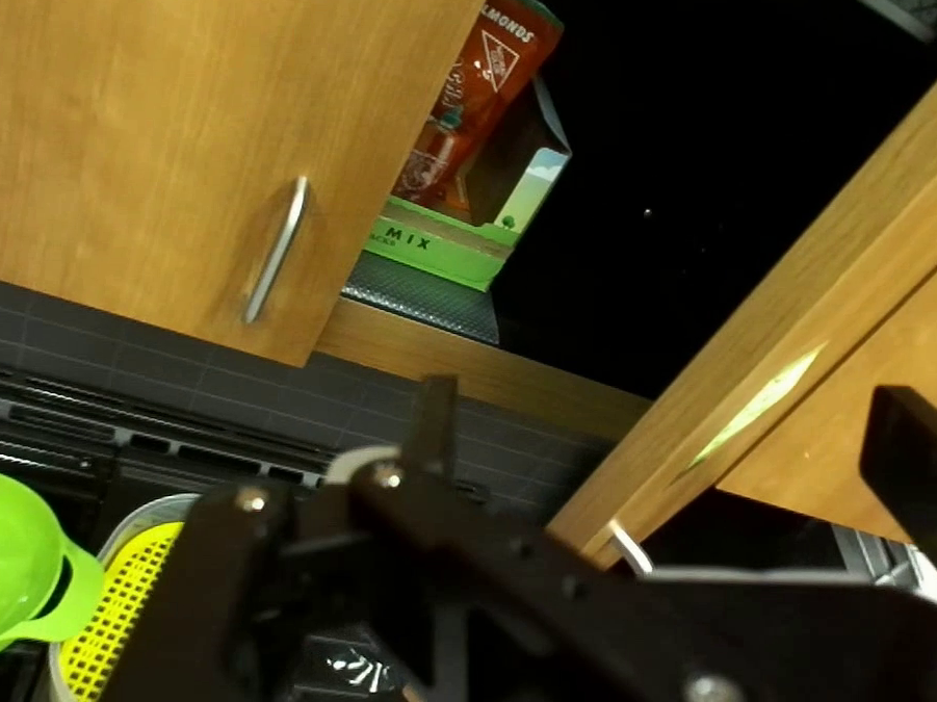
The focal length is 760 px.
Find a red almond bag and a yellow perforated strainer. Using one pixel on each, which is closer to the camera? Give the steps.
Red almond bag: pixel (515, 32), depth ≈ 51.8 cm
Yellow perforated strainer: pixel (90, 653), depth ≈ 69.9 cm
Compare the depths: 51.8 < 69.9
Closer: red almond bag
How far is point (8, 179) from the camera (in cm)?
42.9
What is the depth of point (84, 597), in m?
0.68
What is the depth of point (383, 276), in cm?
58.0
